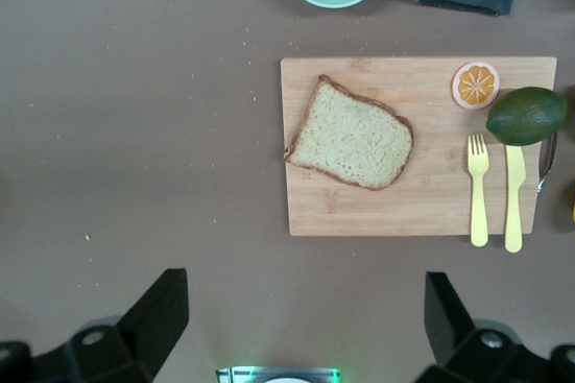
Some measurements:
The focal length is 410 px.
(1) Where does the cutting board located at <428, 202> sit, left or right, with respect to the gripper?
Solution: right
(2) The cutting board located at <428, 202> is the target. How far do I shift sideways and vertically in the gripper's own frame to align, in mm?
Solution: right: 137 millimetres; down: 75 millimetres
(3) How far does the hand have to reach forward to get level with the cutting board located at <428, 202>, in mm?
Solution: about 367 millimetres
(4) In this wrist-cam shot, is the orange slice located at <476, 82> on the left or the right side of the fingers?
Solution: right
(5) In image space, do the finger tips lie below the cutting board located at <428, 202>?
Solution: yes
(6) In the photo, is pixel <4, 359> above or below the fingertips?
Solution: below
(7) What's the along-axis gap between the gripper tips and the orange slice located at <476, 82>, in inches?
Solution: about 13.0 inches
